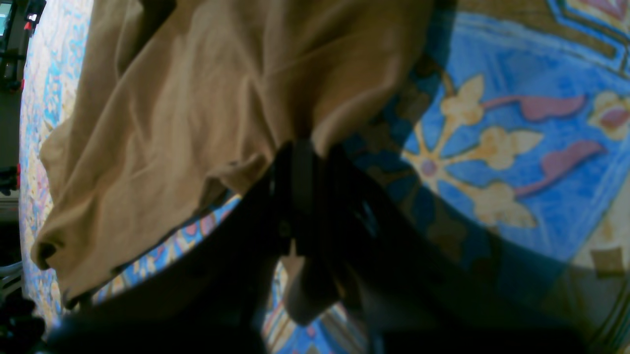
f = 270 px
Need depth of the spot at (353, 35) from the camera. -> 3.8 inches
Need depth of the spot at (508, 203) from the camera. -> 3.5 inches
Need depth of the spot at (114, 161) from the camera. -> 8.9 inches
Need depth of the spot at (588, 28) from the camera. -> 3.0 inches
